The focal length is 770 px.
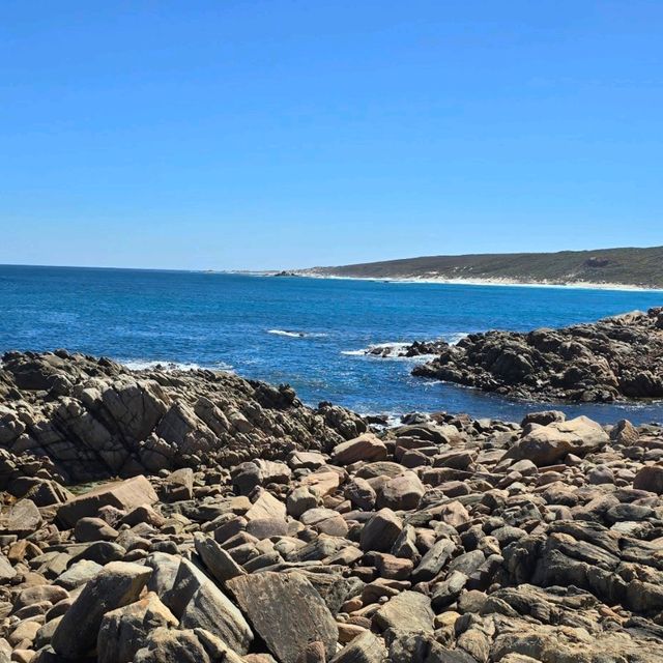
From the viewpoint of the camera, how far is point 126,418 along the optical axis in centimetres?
2164

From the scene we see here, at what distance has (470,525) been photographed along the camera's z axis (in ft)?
39.0

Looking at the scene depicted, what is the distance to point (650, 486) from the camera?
42.7ft

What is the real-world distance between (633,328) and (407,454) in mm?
43722

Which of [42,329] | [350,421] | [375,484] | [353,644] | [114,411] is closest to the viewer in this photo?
[353,644]

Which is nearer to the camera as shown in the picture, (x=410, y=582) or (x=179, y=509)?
(x=410, y=582)

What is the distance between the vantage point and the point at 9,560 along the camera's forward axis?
13859mm

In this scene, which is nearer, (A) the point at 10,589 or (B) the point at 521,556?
(B) the point at 521,556

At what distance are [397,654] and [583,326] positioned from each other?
2163 inches

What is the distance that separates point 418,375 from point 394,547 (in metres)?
34.1

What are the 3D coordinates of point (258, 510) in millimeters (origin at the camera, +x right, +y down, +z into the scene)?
(-1370, 3352, 14375)

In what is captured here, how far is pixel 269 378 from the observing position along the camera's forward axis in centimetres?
4053

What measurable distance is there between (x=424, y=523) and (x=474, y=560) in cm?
222

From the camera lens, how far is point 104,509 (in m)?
15.8

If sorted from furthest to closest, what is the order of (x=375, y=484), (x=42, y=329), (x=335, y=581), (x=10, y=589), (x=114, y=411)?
1. (x=42, y=329)
2. (x=114, y=411)
3. (x=375, y=484)
4. (x=10, y=589)
5. (x=335, y=581)

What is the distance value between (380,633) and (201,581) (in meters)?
2.13

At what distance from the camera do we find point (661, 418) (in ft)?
114

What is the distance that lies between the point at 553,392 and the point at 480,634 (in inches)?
1336

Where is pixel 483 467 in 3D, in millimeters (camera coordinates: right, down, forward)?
(3558, 3194, 17969)

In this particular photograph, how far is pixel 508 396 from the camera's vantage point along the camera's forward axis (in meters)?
40.1

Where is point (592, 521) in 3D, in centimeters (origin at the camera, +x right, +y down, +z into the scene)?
(372, 271, 1094)

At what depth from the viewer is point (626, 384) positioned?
40.9 meters

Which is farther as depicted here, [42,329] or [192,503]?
[42,329]
